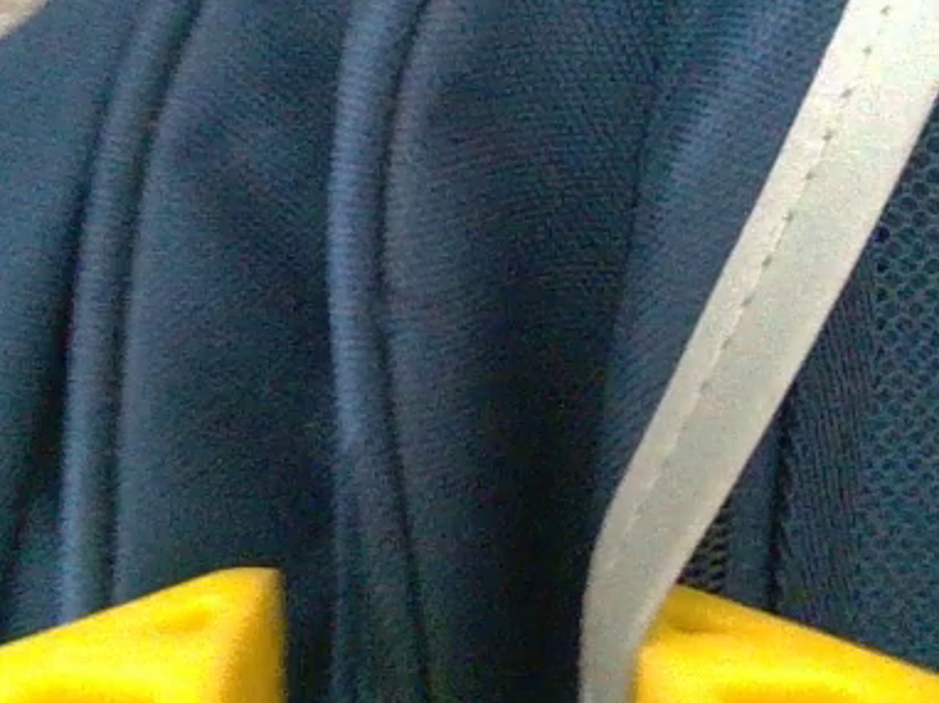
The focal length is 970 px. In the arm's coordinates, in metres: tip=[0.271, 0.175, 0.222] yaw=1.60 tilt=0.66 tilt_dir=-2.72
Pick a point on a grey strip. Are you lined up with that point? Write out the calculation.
Grey strip: at (797, 287)
Where the gripper would land if lowered straight down: (440, 616)
Error right in the image: about 0.034 m
Error up in the image: about 0.030 m
Image right, in the arm's axes = (cos(yaw), sin(yaw)) = (cos(1.60), sin(1.60)) = (-0.029, 1.000)
Image up, in the arm's axes = (-sin(yaw), cos(yaw)) = (-1.000, -0.029)
Move = error right * image right + error up * image up = 0.034 * (-0.029, 1.000) + 0.030 * (-1.000, -0.029) = (-0.031, 0.033) m
New position = tip + move = (0.271, 0.175) + (-0.031, 0.033) = (0.240, 0.208) m
Distance to move = sqrt((-0.031)^2 + 0.033^2) = 0.045 m
Lined up (within 0.02 m)? 0.045 >= 0.02, so no
